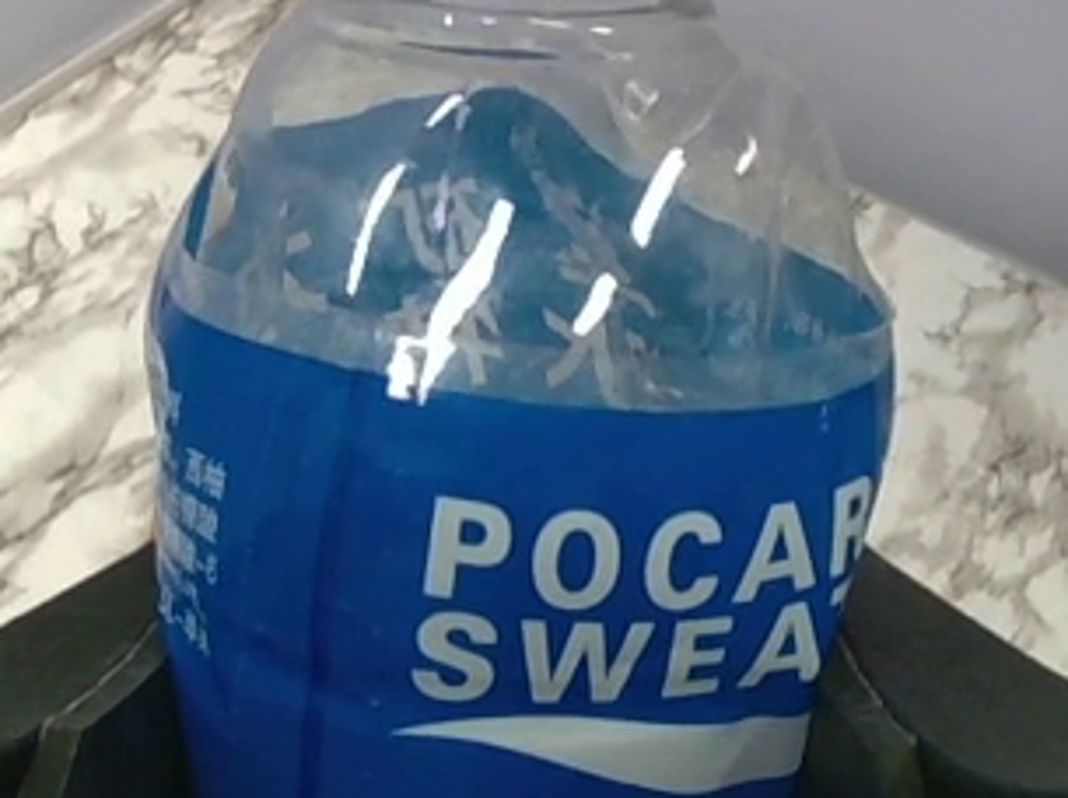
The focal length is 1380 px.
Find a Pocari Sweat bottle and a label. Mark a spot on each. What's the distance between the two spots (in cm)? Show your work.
Pocari Sweat bottle: at (523, 348), depth ≈ 8.1 cm
Label: at (498, 645), depth ≈ 8.3 cm
Offset across the image ≈ 1.8 cm
Depth offset = 8.3 - 8.1 = 0.2 cm
Total distance = √(offset across the image² + depth offset²) = √(1.8² + 0.2²) = 1.8 cm
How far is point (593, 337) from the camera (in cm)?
8.2
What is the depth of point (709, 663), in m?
0.087
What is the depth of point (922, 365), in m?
0.753
